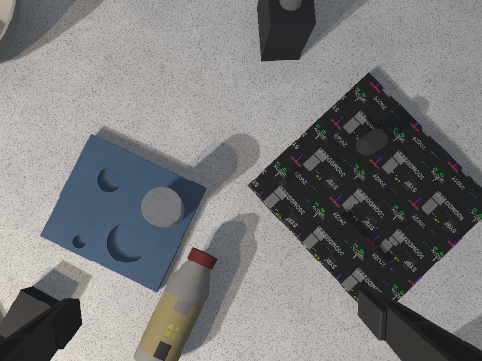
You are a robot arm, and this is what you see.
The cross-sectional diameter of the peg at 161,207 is 40 mm.
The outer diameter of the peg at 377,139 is 23 mm.
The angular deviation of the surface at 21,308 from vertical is 90°.
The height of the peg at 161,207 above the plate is 45 mm.
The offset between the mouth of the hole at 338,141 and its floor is 4 mm.
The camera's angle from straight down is 10°.
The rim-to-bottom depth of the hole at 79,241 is 5 mm.
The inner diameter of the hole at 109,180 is 28 mm.
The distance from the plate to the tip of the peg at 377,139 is 28 mm.
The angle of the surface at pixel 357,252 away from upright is 90°.
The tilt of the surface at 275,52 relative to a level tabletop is 90°.
